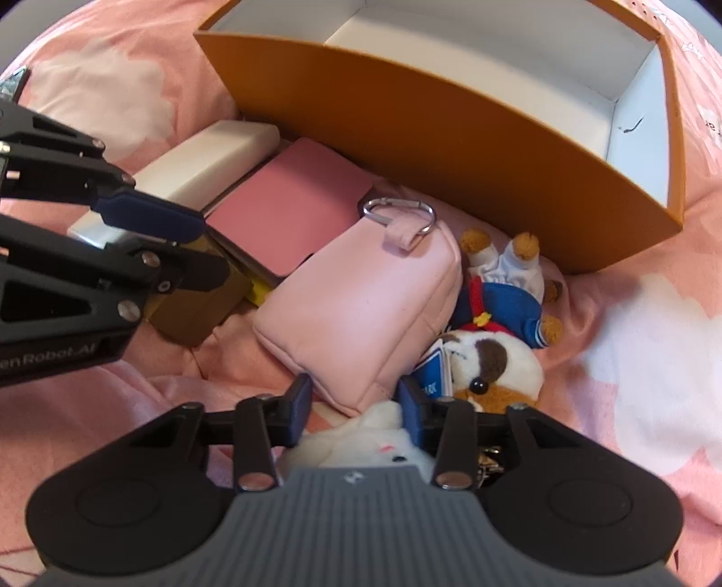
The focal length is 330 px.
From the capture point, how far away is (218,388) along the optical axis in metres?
0.181

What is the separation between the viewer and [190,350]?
200 mm

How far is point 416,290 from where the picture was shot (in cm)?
16.4

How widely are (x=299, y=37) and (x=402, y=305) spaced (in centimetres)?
26.6

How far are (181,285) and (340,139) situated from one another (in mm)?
151

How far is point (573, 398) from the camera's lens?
15.5 centimetres

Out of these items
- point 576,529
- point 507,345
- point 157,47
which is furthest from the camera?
point 157,47

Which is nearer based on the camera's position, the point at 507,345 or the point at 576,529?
the point at 576,529

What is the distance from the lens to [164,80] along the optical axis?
18.6cm

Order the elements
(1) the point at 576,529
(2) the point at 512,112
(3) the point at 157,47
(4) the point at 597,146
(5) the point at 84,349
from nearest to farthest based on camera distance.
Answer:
(1) the point at 576,529 → (5) the point at 84,349 → (2) the point at 512,112 → (3) the point at 157,47 → (4) the point at 597,146

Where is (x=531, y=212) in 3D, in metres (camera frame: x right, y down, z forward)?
(0.102, -0.053, 0.172)

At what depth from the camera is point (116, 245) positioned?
0.293ft

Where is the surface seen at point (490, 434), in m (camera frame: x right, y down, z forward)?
(0.037, 0.035, 0.082)

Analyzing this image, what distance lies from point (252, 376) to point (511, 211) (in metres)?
0.184

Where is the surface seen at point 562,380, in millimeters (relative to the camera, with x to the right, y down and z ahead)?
(122, 45, 169)

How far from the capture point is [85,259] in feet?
0.234

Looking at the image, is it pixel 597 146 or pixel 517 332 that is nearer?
pixel 517 332

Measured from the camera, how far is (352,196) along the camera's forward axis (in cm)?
22.0

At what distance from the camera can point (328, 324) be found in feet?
0.541

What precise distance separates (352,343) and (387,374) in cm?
2.2

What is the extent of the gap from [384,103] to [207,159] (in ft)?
0.380

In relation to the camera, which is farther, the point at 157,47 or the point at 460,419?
the point at 157,47

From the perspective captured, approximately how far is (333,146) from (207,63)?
12.8 centimetres
